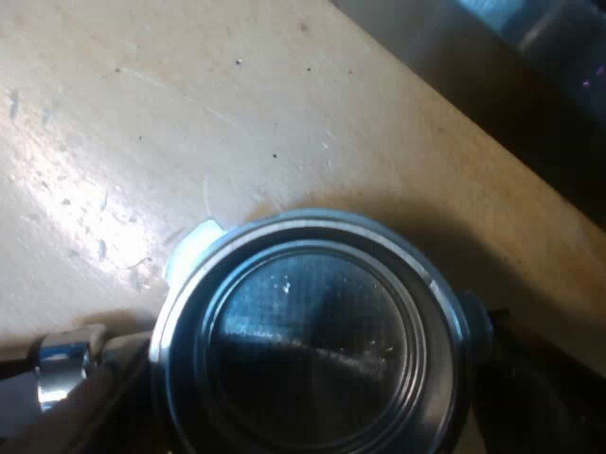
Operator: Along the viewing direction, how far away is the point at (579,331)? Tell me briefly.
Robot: The range from the camera to the point at (579,331) is 14.0 cm.
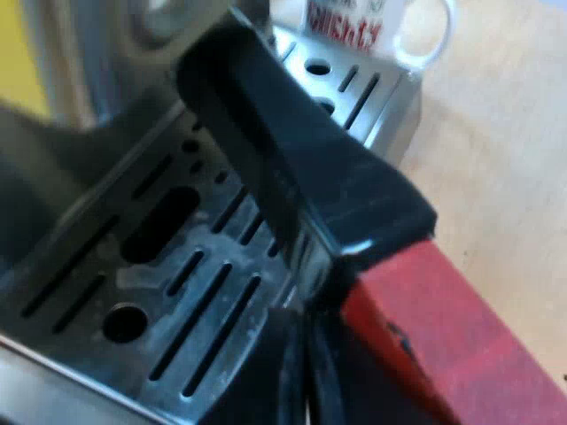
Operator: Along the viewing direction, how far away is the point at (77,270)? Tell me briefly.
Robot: The range from the camera to the point at (77,270) is 24.7 cm.
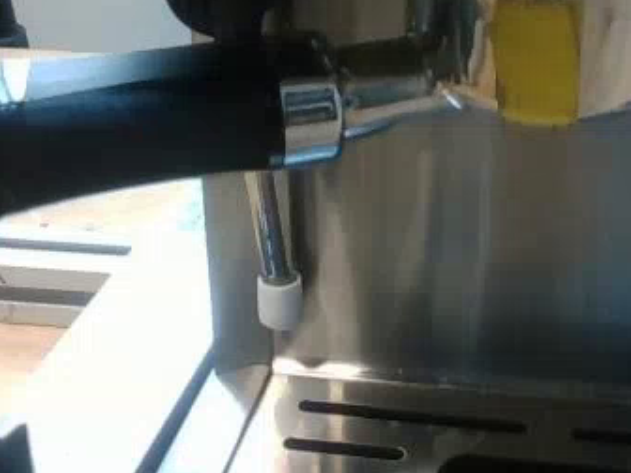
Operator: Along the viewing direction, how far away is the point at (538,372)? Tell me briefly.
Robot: The range from the camera to the point at (538,372) is 33.0 cm.
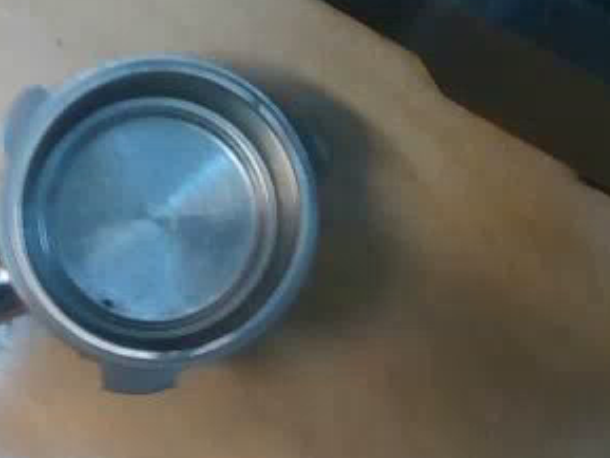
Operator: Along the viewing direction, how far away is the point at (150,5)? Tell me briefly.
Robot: The range from the camera to the point at (150,5) is 27.8 cm.
